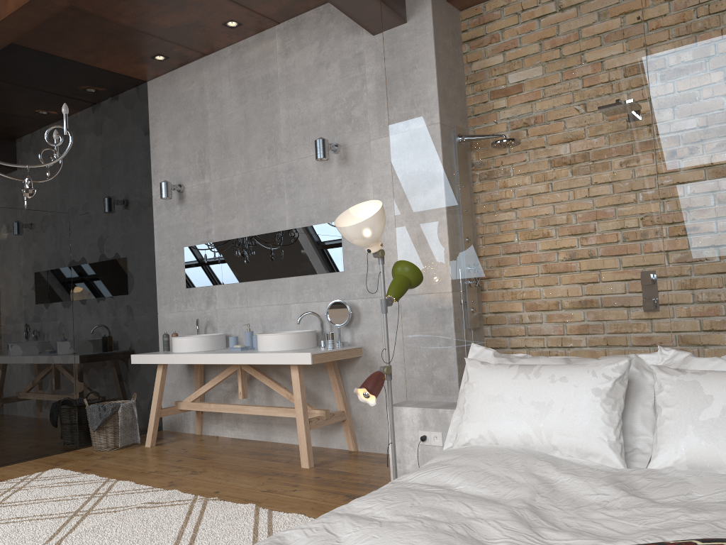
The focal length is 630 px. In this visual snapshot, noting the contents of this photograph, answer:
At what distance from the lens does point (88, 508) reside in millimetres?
3538

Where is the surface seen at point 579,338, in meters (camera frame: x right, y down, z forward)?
(1.04, 0.32, 3.01)

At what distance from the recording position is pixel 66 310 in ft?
17.4

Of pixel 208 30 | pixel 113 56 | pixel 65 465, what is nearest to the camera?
pixel 65 465

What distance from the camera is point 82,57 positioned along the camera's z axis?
18.0ft

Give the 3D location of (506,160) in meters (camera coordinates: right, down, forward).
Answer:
(0.74, -0.57, 3.24)

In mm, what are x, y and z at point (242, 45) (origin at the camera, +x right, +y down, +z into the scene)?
(-1027, -1930, 5340)

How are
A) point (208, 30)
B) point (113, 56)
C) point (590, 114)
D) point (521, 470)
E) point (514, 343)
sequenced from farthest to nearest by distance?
point (113, 56)
point (208, 30)
point (514, 343)
point (590, 114)
point (521, 470)

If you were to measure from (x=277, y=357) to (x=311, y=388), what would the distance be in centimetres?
67

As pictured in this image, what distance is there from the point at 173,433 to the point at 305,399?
6.85 ft

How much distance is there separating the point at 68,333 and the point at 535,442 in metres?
4.24

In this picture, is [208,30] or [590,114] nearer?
[590,114]

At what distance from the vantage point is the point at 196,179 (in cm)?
568

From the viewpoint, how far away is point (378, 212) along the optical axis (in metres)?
3.05

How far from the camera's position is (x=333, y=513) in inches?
78.8

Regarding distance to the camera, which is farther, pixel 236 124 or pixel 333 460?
pixel 236 124

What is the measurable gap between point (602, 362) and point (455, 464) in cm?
72

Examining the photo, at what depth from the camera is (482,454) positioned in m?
2.45

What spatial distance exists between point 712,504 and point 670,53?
193 cm

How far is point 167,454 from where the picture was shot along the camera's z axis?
4.86 meters

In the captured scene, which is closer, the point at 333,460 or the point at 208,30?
the point at 333,460

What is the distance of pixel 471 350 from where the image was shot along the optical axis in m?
3.11

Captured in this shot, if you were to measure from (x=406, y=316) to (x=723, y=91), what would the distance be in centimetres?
188
